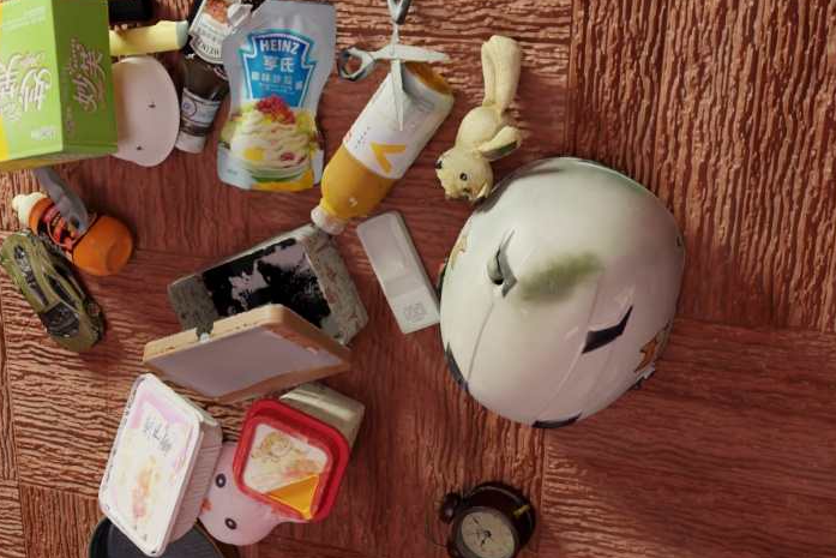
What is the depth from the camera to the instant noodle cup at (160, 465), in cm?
123.9
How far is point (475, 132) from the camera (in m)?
0.980
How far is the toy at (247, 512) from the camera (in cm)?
125.1
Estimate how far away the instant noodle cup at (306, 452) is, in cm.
116.4
